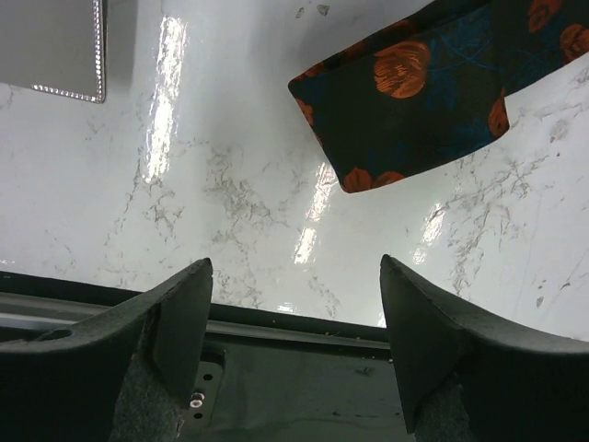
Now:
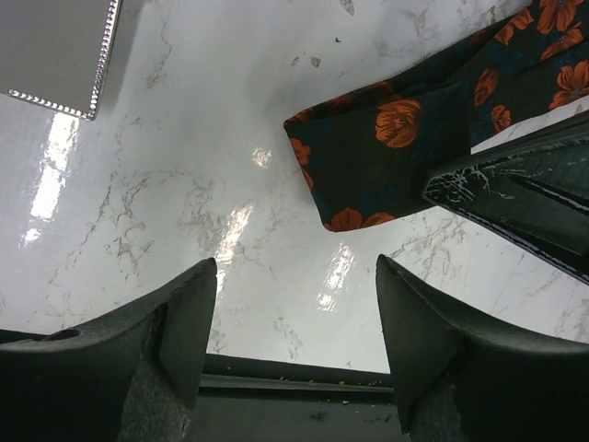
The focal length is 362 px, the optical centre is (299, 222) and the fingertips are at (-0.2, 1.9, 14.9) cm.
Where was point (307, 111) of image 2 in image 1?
[318, 66]
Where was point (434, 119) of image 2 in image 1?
[445, 59]
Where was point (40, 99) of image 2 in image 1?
[55, 90]
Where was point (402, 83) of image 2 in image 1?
[428, 18]
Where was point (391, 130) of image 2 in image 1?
[394, 78]
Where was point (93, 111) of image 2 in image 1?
[100, 95]
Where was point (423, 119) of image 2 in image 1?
[431, 61]
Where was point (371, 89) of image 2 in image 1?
[388, 31]
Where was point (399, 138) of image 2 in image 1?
[405, 86]
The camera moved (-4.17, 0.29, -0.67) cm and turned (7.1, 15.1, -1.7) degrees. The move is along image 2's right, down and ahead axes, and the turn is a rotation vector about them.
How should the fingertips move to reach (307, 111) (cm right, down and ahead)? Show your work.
Match in image 1: (318, 66)
Lens distortion: small
Without the rotation = (318, 66) rotated by (-7.1, -15.1, 1.7) degrees = (227, 114)
Shift in x = 227 - 307 = -80 px
Pixels from centre = 227 - 299 = -72 px
Depth = (focal length * move right - pixels from centre * move ahead) / shift = (362 * (-4.17) - (-72) * (-0.67)) / (-80) = (-1509.54 - 48.24) / (-80) = -1557.78 / (-80) = 19.5 cm
Right of the camera = (x - centre x) * depth / focal length = (307 - 299) * 19.5 / 362 = 0.4 cm
Down from the camera = (y - centre y) * depth / focal length = (111 - 222) * 19.5 / 362 = -6.0 cm
From the fingertips = (right, down, depth) - fingertips = (0.4, -6.0, 19.5) - (-0.2, 1.9, 14.9) = (0.6, -7.9, 4.6) cm
Between the fingers? no
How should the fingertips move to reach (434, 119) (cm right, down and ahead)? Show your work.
Match in image 1: (445, 59)
Lens distortion: small
Without the rotation = (445, 59) rotated by (-7.1, -15.1, 1.7) degrees = (342, 122)
Shift in x = 342 - 434 = -92 px
Pixels from centre = 342 - 299 = 43 px
Depth = (focal length * move right - pixels from centre * move ahead) / shift = (362 * (-4.17) - 43 * (-0.67)) / (-92) = (-1509.54 - (-28.81)) / (-92) = -1480.73 / (-92) = 16.1 cm
Right of the camera = (x - centre x) * depth / focal length = (434 - 299) * 16.1 / 362 = 6.0 cm
Down from the camera = (y - centre y) * depth / focal length = (119 - 222) * 16.1 / 362 = -4.6 cm
From the fingertips = (right, down, depth) - fingertips = (6.0, -4.6, 16.1) - (-0.2, 1.9, 14.9) = (6.2, -6.5, 1.2) cm
Between the fingers? no
